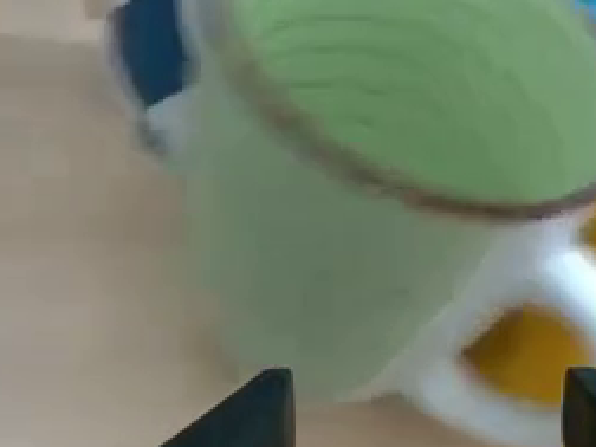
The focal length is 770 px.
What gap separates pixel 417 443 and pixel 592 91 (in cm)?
10.9

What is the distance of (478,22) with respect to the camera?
16.2 cm

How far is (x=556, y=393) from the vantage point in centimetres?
19.7

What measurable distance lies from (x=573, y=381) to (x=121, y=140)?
0.193m

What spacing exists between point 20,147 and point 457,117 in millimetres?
144

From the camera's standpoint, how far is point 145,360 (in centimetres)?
21.1

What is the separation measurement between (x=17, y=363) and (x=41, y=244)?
0.127ft

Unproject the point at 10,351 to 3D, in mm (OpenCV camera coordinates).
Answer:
(-74, 33, 204)

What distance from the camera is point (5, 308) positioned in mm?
211

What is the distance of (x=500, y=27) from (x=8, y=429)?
0.486 ft

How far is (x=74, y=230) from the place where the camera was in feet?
0.763

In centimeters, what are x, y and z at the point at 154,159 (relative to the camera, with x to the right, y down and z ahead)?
(-4.6, -2.1, 25.8)

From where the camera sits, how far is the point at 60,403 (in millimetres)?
198

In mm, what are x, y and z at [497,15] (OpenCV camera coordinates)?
(42, -44, 161)

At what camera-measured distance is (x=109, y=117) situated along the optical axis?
0.265 m

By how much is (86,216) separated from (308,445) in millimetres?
96

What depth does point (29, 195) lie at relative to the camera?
0.775ft

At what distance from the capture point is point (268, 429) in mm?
84
